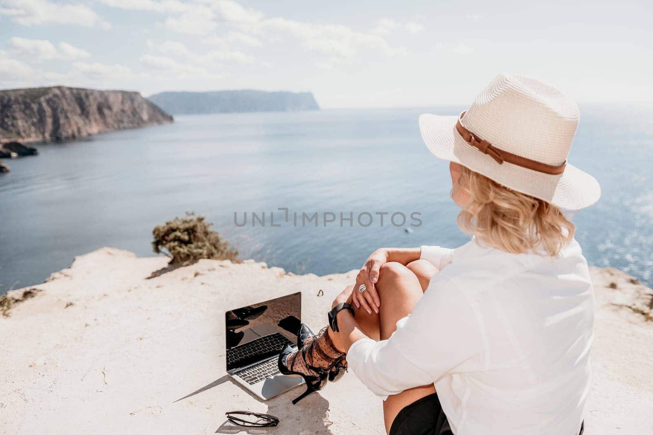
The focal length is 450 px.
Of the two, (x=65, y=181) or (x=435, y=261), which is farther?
(x=65, y=181)

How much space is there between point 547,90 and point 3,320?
6.86 m

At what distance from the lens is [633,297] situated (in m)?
5.62

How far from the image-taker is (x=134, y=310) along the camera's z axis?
5.48 m

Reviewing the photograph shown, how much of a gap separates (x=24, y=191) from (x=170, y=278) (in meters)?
40.3

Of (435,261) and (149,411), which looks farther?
(149,411)

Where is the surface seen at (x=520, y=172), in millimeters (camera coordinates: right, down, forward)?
(580, -134, 1343)

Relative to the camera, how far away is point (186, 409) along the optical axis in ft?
10.3

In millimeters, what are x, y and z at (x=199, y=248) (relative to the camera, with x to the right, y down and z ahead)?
(-2744, 661, 9703)

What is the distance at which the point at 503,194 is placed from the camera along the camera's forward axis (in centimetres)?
136

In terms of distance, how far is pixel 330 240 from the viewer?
23.3 m

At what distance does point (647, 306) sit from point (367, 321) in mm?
4884

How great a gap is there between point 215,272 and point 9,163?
6351 centimetres

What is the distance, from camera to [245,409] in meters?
3.11

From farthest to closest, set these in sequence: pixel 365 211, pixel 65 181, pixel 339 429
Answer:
pixel 65 181 > pixel 365 211 > pixel 339 429

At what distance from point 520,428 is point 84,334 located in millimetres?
4812

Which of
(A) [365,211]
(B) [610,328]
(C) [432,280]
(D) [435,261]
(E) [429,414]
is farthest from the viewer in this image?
(A) [365,211]

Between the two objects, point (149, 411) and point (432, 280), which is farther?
point (149, 411)

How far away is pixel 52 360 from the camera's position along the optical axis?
13.8 ft

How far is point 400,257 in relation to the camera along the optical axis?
2.48 m

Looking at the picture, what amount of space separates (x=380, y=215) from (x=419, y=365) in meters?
27.1

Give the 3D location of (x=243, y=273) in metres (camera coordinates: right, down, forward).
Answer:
(-1.23, 0.84, 6.71)

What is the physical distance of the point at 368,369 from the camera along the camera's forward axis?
1.55 metres
